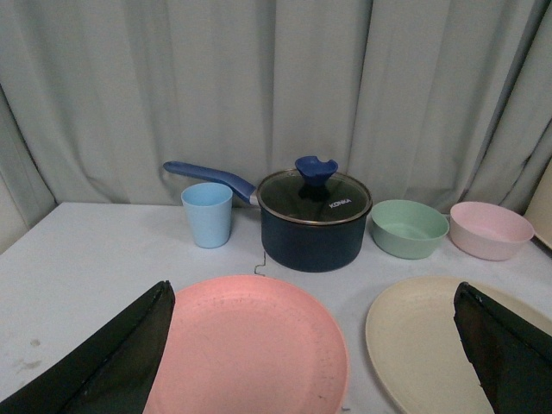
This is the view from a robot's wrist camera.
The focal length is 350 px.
Comparing the dark pot at column 312, row 234 with the pink plate at column 251, row 346, the fingertips are nearer to the pink plate.
The sideways correction needed to align the end effector with the cream plate at column 414, row 337 is 15.2 centimetres right.
To line the gripper up with the cream plate at column 414, row 337 in its own frame, it must move 25.5 centimetres down.
The axial distance from the jaws to the cream plate at column 414, row 337 is 19.3 centimetres.
The gap from the gripper tips to the cup at column 208, row 215 is around 41.6 centimetres.
